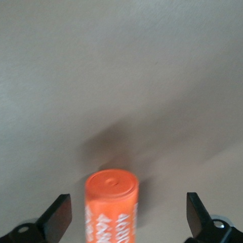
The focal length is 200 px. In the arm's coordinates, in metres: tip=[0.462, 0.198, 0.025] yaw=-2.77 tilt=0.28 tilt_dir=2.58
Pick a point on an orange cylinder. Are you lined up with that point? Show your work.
Orange cylinder: pixel (111, 205)
Spot straight below the gripper: (130, 198)
Gap right in the picture ~ -0.015 m
Gap up in the picture ~ -0.001 m
Picture right, in the arm's axes = (cos(yaw), sin(yaw)) = (cos(-2.77), sin(-2.77)) = (-0.932, -0.363)
Picture up, in the arm's axes = (-sin(yaw), cos(yaw)) = (0.363, -0.932)
Move = gap right * picture right + gap up * picture up = -0.015 * (-0.932, -0.363) + (-0.001) * (0.363, -0.932) = (0.014, 0.006) m
Target = tip + move = (0.462, 0.198) + (0.014, 0.006) = (0.476, 0.204) m
Length of the move = sqrt(0.014**2 + 0.006**2) = 0.015 m
Lined up (within 0.02 m)? 0.015 < 0.02, so yes
